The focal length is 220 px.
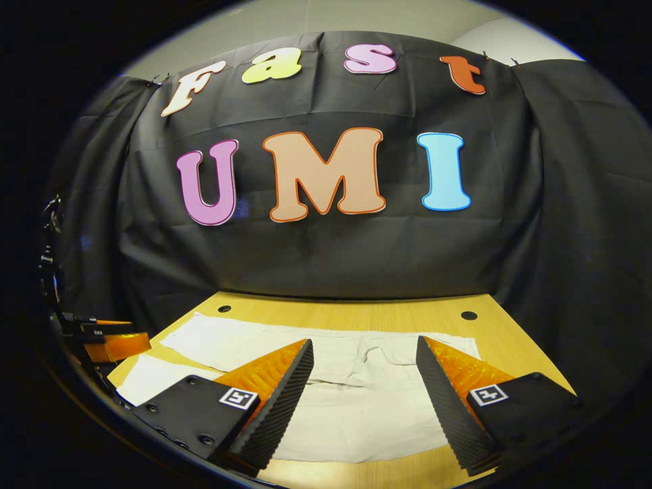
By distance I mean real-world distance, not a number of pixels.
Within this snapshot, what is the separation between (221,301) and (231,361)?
14.07 inches

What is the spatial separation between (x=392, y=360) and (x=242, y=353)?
36.7 centimetres

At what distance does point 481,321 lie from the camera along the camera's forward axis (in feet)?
1.448

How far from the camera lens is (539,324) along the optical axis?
0.429 m

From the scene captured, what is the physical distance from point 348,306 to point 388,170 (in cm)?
46.2

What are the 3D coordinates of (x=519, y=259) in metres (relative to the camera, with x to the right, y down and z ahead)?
(0.627, 0.054, 0.502)

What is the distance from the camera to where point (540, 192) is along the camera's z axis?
1.369 ft

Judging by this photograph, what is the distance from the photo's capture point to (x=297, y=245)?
62.5 cm

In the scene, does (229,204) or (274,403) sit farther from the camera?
(229,204)

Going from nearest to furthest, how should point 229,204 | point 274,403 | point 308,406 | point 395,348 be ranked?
1. point 274,403
2. point 308,406
3. point 395,348
4. point 229,204

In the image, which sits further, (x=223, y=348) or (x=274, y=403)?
(x=223, y=348)

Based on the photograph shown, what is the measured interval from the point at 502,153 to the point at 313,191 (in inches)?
22.88

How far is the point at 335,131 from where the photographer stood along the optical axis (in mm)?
505

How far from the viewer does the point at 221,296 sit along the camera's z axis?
0.777 m

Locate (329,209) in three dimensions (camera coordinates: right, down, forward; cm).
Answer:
(0.7, -10.5, 57.0)

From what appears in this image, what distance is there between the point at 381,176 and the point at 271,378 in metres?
0.538

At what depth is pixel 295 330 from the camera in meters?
0.547

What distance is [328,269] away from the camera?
0.635 metres

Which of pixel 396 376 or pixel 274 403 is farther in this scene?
pixel 396 376

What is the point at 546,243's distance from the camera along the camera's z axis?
42.7 cm

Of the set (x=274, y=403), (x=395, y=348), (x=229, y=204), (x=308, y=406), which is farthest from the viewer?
(x=229, y=204)

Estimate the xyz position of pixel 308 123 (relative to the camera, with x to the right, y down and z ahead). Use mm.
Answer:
(-65, -374, 512)

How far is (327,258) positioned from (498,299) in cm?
62.7
